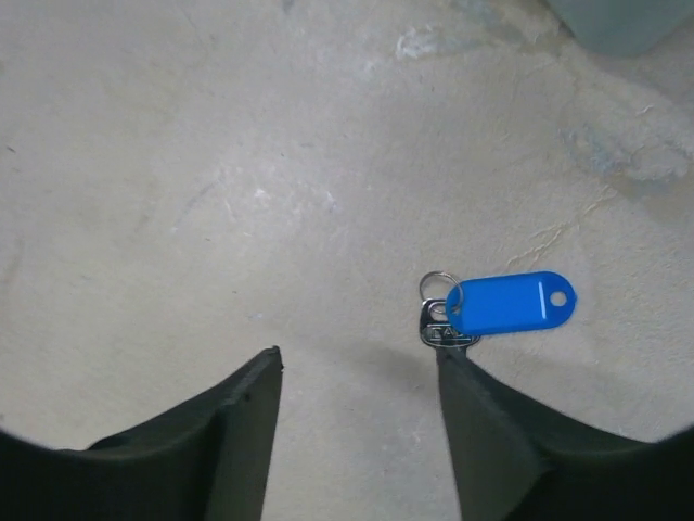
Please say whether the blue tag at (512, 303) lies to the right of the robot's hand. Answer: Yes
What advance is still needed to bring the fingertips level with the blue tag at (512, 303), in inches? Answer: The blue tag at (512, 303): 1.3 inches.
